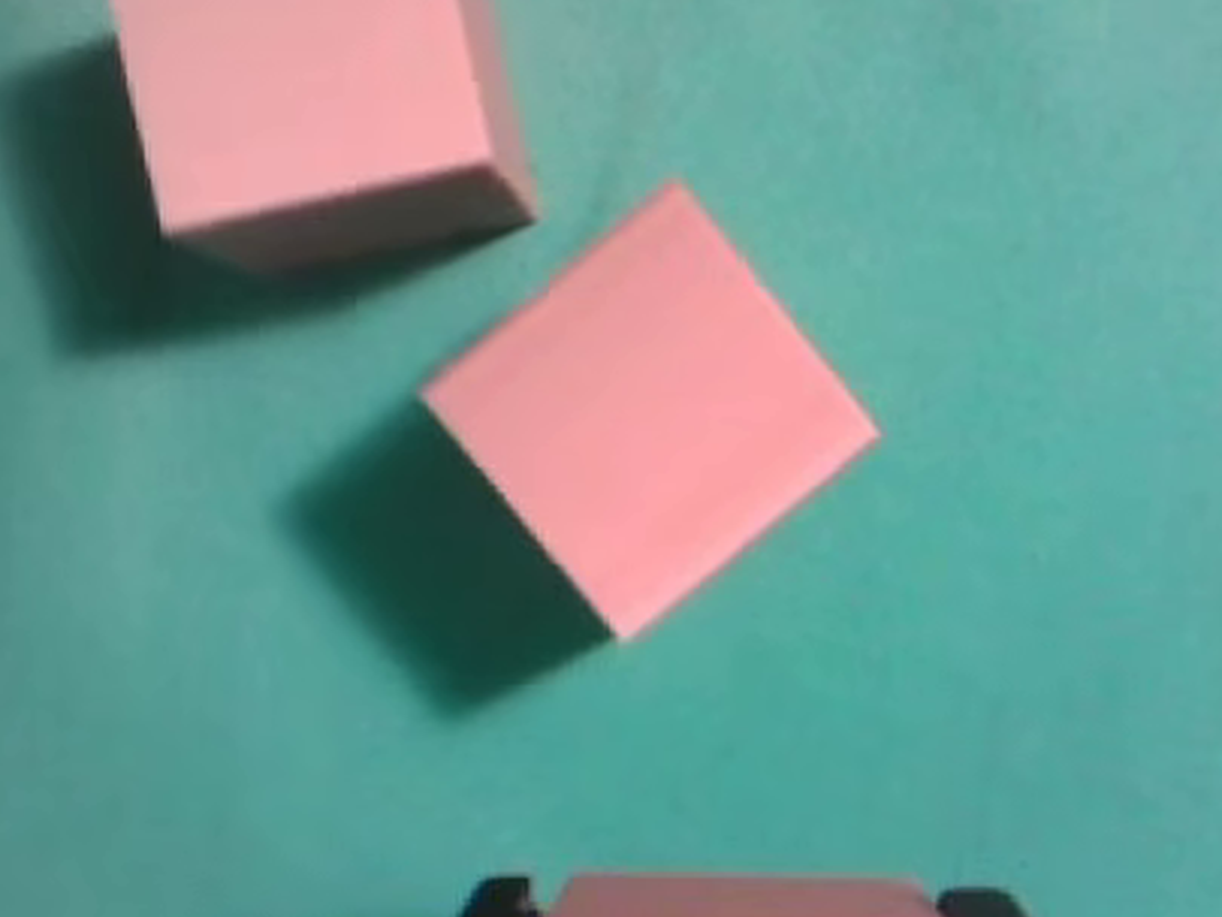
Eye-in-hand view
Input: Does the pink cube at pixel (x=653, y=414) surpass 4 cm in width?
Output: no
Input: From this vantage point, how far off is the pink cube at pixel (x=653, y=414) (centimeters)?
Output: 13 cm
